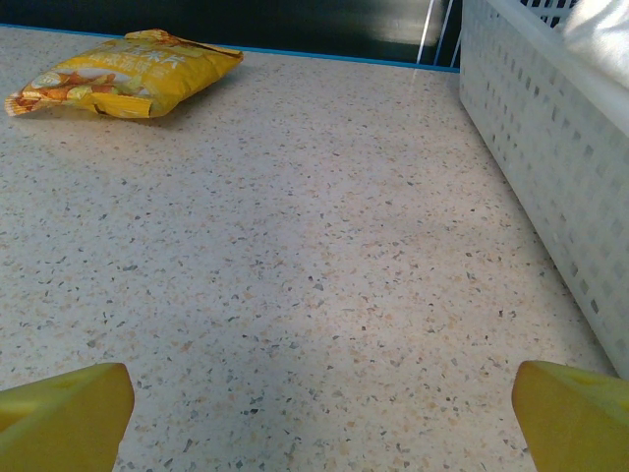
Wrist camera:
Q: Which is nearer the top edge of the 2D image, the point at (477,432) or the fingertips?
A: The fingertips.
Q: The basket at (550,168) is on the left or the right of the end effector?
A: Right.
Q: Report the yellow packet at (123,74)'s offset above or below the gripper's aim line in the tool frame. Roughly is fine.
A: 57 millimetres up.
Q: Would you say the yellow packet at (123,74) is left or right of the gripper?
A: Left.
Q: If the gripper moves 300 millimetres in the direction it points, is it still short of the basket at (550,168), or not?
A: No.
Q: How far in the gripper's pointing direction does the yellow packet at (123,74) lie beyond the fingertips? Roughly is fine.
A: 253 millimetres.
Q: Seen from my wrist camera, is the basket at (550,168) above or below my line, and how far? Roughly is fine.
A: 17 millimetres up.
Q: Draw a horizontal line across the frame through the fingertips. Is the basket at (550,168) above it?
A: Yes.
